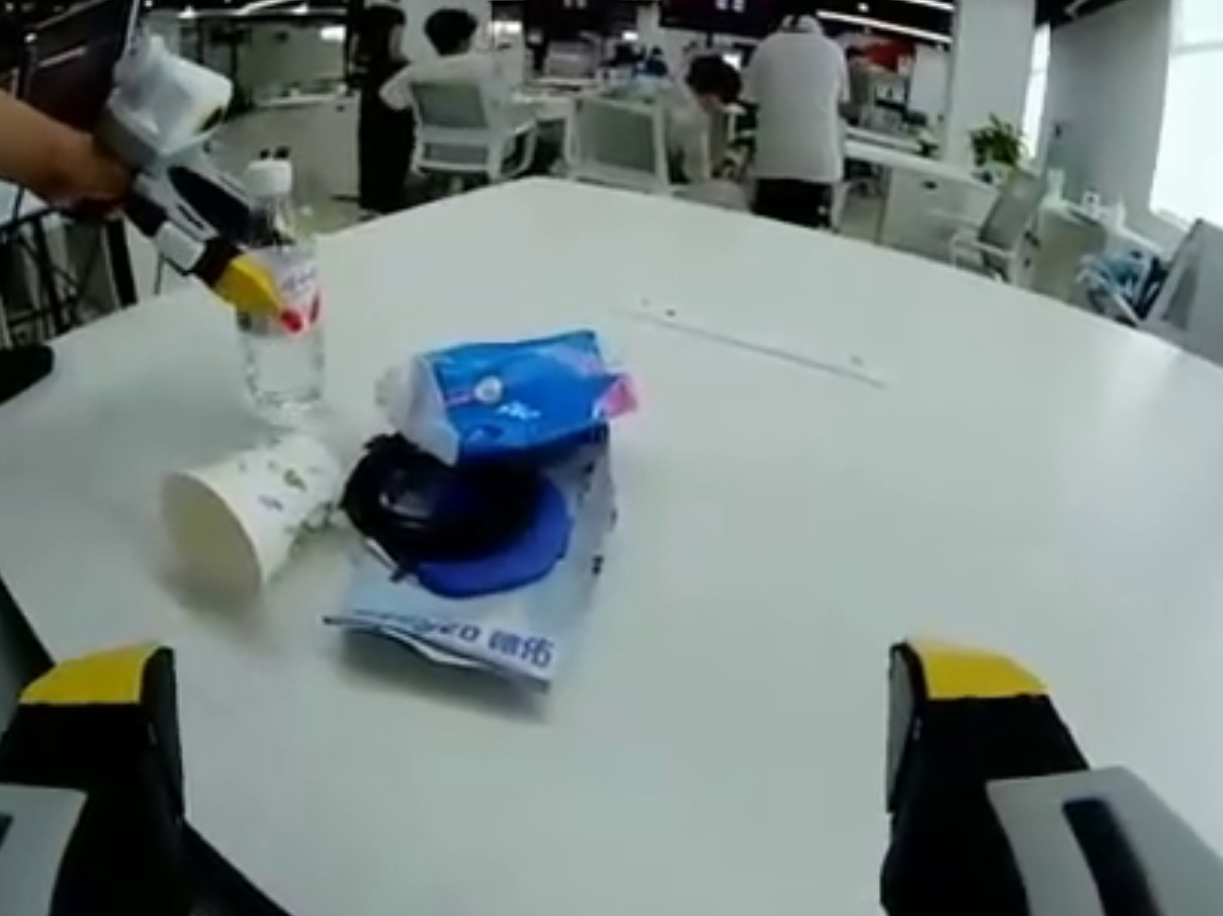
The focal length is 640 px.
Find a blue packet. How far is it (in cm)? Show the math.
Pixel: (493, 398)
Edges: (388, 412), (632, 383)
Span in pixels = sqrt((632 - 388)**2 + (412 - 383)**2) = 246 px
True span ~ 14.8 cm
Depth = focal length * true span / span in pixels = 640 * 14.8 / 246 = 38.5 cm
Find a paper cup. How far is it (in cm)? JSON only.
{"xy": [235, 514], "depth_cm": 26.7}
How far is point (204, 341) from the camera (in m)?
0.559
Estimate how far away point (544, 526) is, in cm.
33.5
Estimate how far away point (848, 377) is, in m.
0.549
